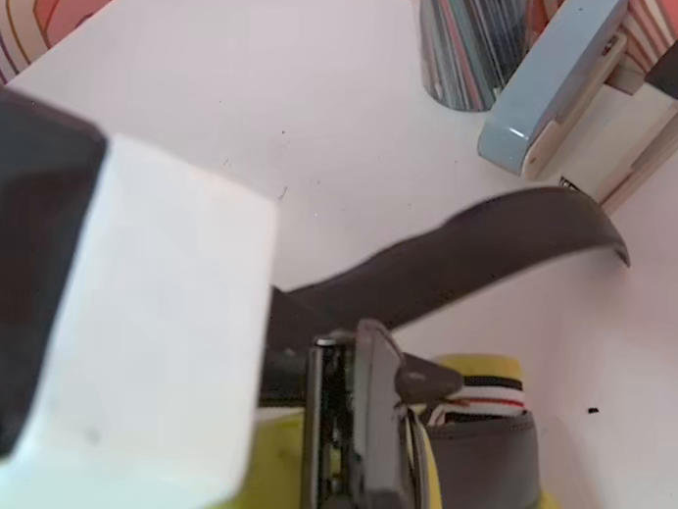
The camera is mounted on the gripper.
- Which is nearest the camera out of the spot at pixel (x=242, y=25) and the spot at pixel (x=38, y=378)?
- the spot at pixel (x=38, y=378)
- So how far away from us is the spot at pixel (x=51, y=271) in this picture in cm?
- about 6.3 centimeters
- Let me know the depth of the spot at pixel (x=75, y=286). I need it in cm.
- about 6.4 centimeters
